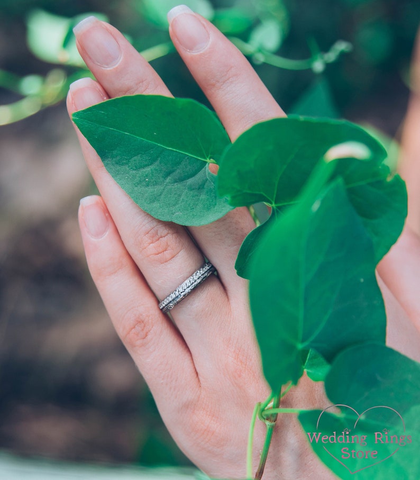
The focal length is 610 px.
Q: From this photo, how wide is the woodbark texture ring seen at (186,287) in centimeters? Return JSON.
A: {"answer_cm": 0.4}
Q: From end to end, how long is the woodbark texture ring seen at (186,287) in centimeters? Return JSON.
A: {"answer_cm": 1.9}
